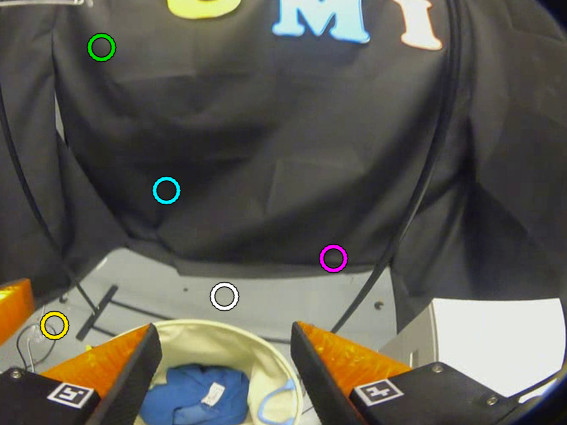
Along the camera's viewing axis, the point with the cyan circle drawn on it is 98.0 cm out.
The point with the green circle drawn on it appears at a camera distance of 62.4 cm.
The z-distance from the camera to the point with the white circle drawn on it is 105.2 cm.
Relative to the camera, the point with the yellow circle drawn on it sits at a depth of 77.4 cm.
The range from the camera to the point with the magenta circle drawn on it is 117.4 cm.
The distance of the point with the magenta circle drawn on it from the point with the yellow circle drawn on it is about 132.8 cm.
